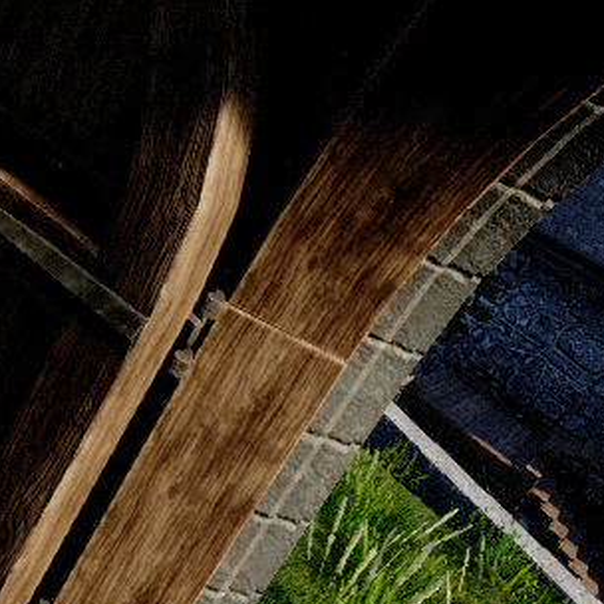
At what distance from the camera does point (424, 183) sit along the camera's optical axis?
1.59m

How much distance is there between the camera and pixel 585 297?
17.9m

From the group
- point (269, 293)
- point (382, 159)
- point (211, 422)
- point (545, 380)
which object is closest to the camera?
point (382, 159)

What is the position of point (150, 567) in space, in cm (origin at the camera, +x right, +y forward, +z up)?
(-49, 208, -84)

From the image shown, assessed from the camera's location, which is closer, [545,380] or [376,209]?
[376,209]

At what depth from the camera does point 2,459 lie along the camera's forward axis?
1767 millimetres

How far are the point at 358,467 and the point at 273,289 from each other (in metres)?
4.85

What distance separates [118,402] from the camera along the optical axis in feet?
5.53

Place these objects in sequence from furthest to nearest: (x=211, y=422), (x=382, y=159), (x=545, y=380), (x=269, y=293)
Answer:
(x=545, y=380)
(x=211, y=422)
(x=269, y=293)
(x=382, y=159)

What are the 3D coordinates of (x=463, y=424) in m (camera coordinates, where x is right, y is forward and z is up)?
(3.55, 14.58, -2.65)

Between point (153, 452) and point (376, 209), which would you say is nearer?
point (376, 209)

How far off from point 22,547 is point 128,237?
92 cm

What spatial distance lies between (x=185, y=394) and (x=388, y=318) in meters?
0.67

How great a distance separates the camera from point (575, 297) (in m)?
18.0

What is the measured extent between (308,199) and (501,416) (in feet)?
53.4

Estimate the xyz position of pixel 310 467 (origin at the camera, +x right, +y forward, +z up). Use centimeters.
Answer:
(2, 226, -57)

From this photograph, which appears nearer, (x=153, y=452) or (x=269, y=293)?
(x=269, y=293)

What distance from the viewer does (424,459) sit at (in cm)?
793

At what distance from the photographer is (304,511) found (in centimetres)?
233

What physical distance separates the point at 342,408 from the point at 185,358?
633 millimetres

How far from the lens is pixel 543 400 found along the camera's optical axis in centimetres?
1847

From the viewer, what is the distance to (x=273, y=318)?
1806 millimetres

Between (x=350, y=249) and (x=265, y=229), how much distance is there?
238 mm
